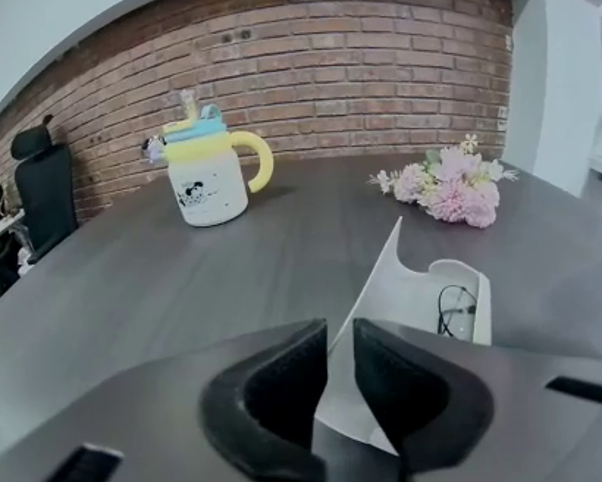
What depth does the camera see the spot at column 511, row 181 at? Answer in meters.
0.358 meters
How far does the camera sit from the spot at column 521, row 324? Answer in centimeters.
12.9 centimeters
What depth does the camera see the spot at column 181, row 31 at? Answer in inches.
22.4 inches
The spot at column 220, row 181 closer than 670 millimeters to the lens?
yes
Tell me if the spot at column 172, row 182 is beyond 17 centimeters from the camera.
yes
